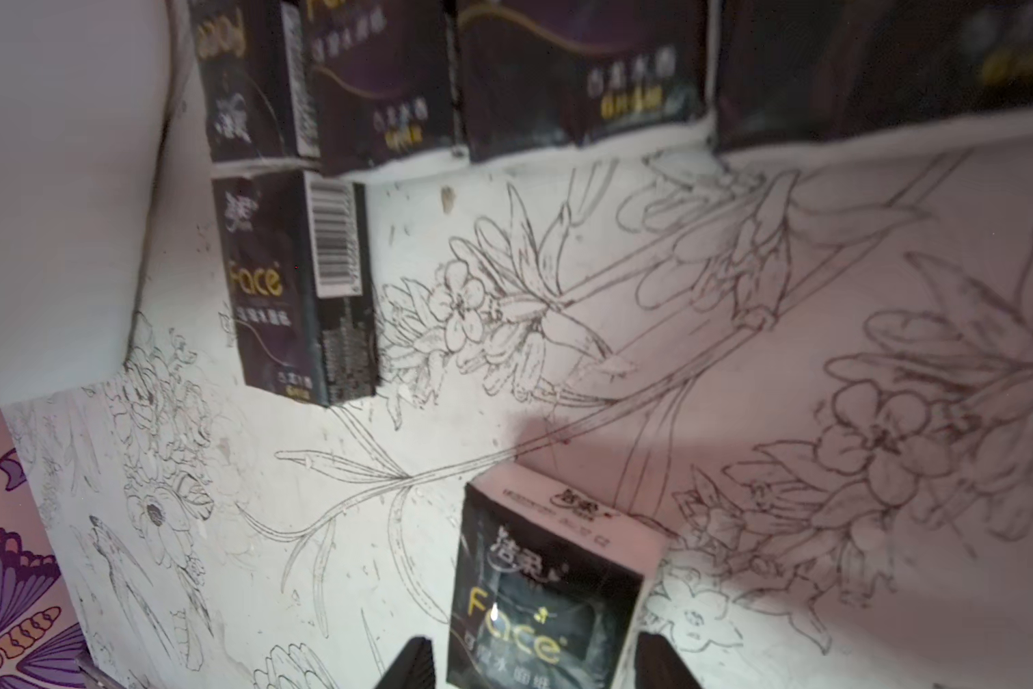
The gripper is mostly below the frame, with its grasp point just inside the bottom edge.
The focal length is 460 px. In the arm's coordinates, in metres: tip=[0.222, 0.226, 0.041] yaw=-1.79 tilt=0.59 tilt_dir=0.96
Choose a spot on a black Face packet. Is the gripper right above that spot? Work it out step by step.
Black Face packet: at (547, 602)
Spot straight below the gripper: (562, 632)
Error right in the picture ≈ -0.003 m
Error up in the picture ≈ 0.005 m
Picture right, in the arm's axes = (cos(yaw), sin(yaw)) = (cos(-1.79), sin(-1.79)) = (-0.217, -0.976)
Picture up, in the arm's axes = (-sin(yaw), cos(yaw)) = (0.976, -0.217)
Move = error right · picture right + error up · picture up = -0.003 · (-0.217, -0.976) + 0.005 · (0.976, -0.217) = (0.006, 0.002) m
Target = tip + move = (0.222, 0.226) + (0.006, 0.002) = (0.228, 0.228) m
Length of the move = √(0.006² + 0.002²) = 0.006 m
Lined up (within 0.02 m)? 0.006 < 0.02, so yes
